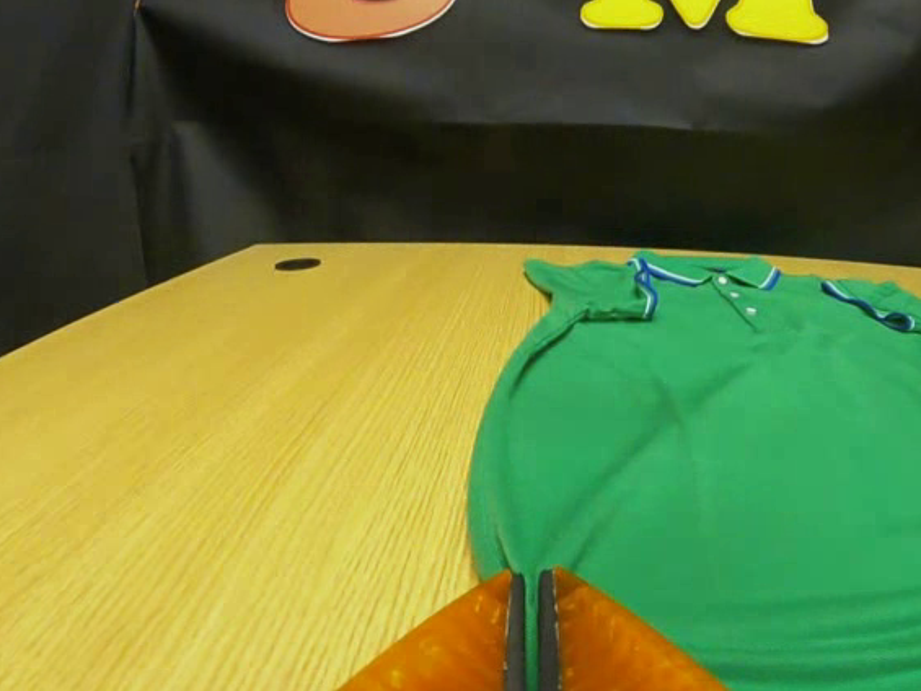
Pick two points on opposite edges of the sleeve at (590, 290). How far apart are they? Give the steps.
Actual size ≈ 9.1 cm
Edge pixels: (539, 289), (648, 292)
Size in pixels = sqrt((648 - 539)^2 + (292 - 289)^2) = 109 px
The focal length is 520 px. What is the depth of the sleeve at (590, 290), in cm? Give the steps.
Depth = focal length * actual size / size in pixels = 520 * 9.1 / 109 = 43.4 cm
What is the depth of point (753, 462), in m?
0.22
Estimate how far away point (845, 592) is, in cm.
14.6
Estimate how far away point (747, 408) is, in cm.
26.4
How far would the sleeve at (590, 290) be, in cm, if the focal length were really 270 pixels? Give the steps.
Depth = focal length * actual size / size in pixels = 270 * 9.1 / 109 = 22.5 cm
